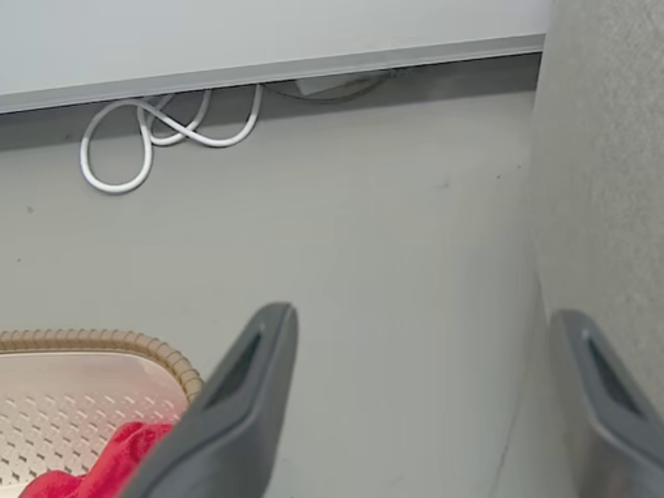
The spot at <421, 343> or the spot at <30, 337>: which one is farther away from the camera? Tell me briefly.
The spot at <421, 343>.
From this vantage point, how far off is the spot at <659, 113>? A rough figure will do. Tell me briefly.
It's 0.20m away.
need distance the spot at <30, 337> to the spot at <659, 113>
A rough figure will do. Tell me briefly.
They're about 0.34m apart.
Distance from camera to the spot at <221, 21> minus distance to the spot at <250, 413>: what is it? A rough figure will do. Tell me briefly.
It's 0.56m deeper.
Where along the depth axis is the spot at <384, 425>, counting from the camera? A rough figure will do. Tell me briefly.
It's 0.47m away.
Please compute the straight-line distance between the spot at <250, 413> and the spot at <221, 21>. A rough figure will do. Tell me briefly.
About 0.62m apart.
